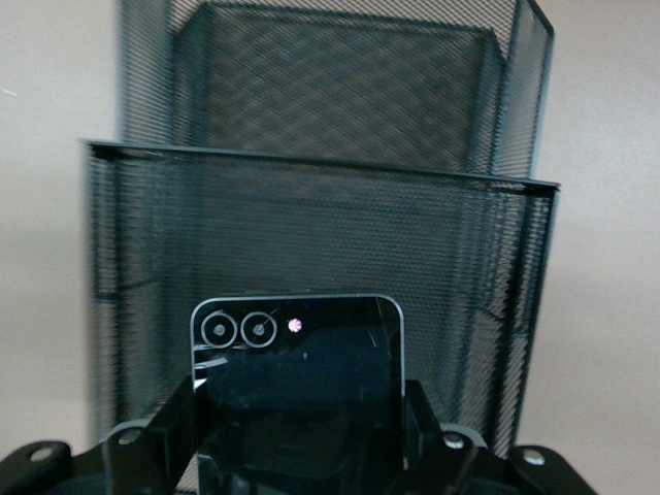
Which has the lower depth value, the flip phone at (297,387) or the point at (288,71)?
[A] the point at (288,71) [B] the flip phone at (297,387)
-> B
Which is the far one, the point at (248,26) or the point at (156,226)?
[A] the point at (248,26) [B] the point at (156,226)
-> A
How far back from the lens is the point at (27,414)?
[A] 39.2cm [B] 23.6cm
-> A
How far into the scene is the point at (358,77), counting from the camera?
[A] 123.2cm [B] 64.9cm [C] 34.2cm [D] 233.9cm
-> C
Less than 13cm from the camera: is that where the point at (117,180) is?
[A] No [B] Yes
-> A
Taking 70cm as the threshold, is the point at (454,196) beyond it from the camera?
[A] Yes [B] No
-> B
